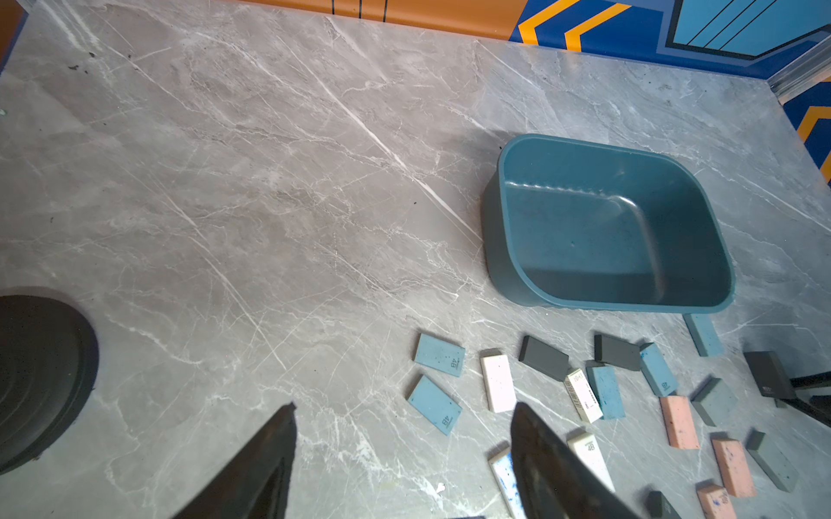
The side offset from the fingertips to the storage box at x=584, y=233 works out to 8.3 in to the right.
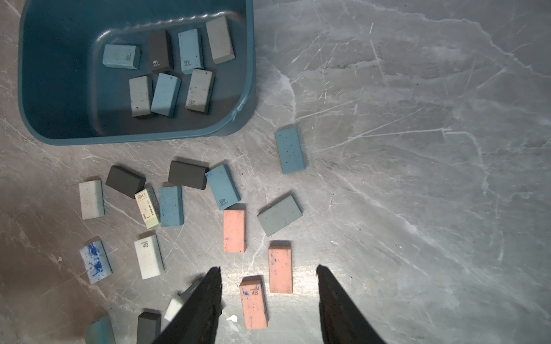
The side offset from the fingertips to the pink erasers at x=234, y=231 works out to 1.6 in to the left.
